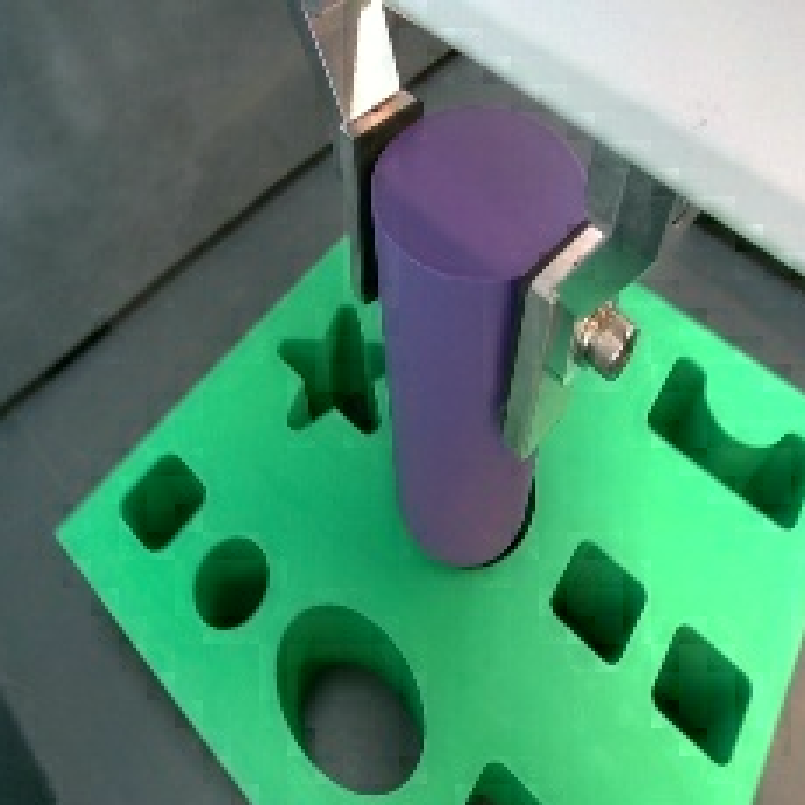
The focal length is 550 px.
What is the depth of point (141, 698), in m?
0.225
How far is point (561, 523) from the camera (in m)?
0.206
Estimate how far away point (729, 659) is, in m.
0.185
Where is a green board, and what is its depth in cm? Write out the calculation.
Pixel: (614, 687)
Opposite edges: (105, 479), (790, 681)
Size in pixels = √((790 − 105)² + (681 − 479)²) = 714 px
True size ≈ 25.3 cm
Depth = focal length × true size / size in pixels = 550 × 25.3 / 714 = 19.5 cm
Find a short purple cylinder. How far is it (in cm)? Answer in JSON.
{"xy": [470, 204], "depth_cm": 12.4}
